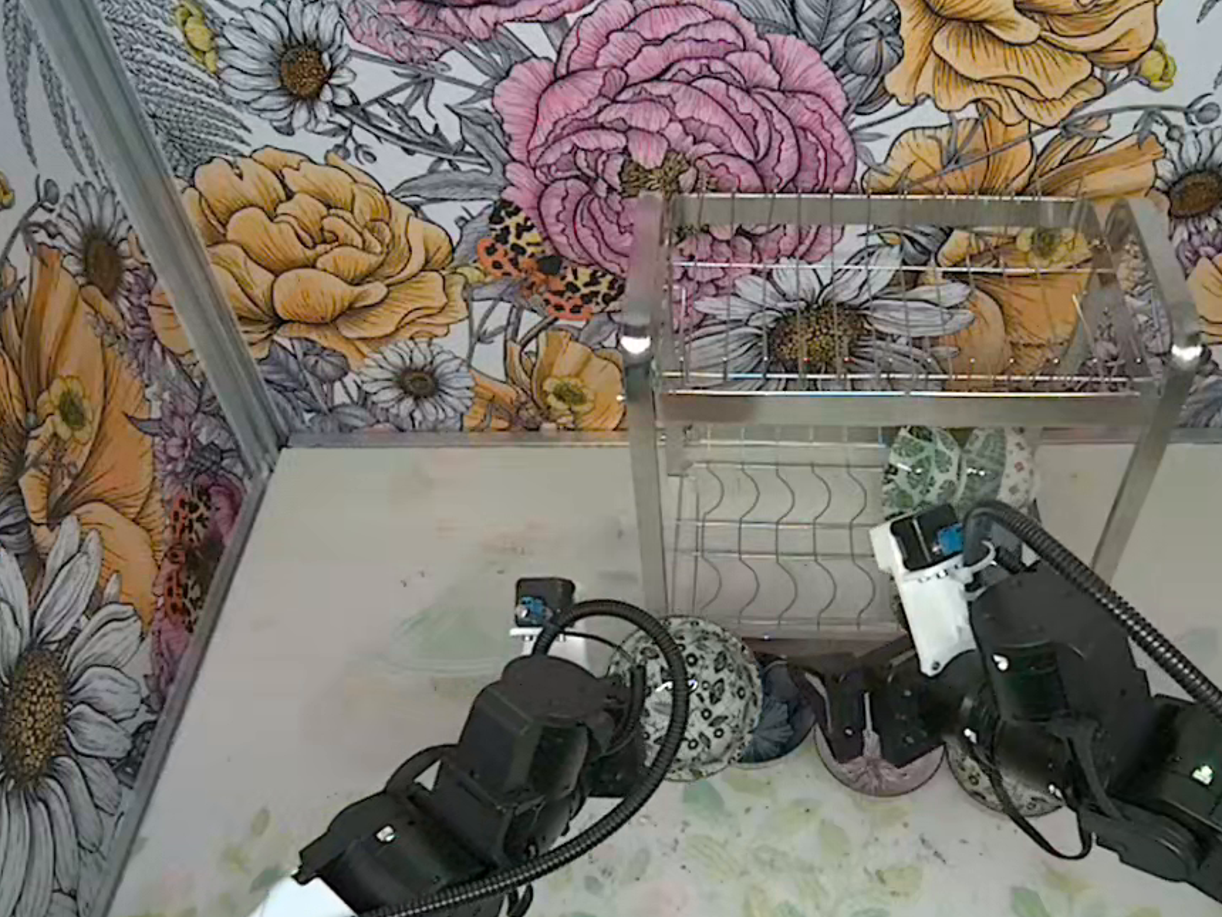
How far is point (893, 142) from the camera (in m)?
1.001
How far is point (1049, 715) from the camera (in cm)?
53.5
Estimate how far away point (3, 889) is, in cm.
82.1
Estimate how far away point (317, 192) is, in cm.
102.2
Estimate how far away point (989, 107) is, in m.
0.974
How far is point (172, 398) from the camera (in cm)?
106.7
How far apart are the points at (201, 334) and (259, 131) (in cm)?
23.3
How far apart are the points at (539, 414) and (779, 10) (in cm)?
52.7
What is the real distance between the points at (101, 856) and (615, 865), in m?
0.456
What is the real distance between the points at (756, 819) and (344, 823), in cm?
46.2
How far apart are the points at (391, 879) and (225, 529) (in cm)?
78.7
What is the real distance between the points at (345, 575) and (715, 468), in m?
0.393
